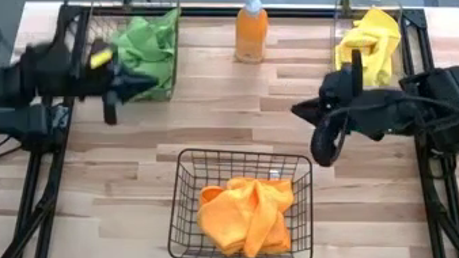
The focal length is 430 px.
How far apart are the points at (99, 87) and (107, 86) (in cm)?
1.4
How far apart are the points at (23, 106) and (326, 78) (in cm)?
52.7
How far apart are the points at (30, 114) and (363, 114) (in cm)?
68.5
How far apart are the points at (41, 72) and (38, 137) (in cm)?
26.8
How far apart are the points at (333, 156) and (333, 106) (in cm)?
8.9
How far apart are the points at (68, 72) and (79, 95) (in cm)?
6.0
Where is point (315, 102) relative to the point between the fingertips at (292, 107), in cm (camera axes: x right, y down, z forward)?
3.4, -1.1, -3.3
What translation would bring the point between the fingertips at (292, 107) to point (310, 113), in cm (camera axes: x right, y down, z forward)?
2.3, 0.6, -4.5
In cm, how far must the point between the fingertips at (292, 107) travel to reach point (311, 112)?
5.1
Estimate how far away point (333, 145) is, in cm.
66.2
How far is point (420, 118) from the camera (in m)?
0.587
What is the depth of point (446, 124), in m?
0.588
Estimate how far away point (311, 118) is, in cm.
72.7
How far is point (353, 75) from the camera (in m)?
0.719
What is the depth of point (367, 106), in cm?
57.6
